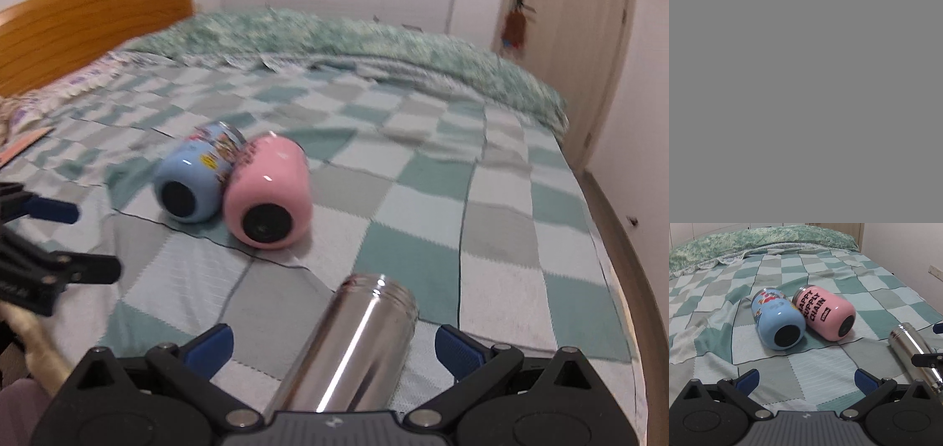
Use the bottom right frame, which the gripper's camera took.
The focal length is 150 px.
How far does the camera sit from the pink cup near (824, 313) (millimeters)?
Maybe 251 mm.
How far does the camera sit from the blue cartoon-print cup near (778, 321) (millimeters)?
Maybe 226 mm.
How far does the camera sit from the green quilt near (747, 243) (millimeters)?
Maybe 749 mm.
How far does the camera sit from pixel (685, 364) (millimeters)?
Maybe 216 mm.
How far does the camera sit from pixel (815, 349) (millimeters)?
Maybe 269 mm.
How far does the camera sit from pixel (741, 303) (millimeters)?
Maybe 365 mm.
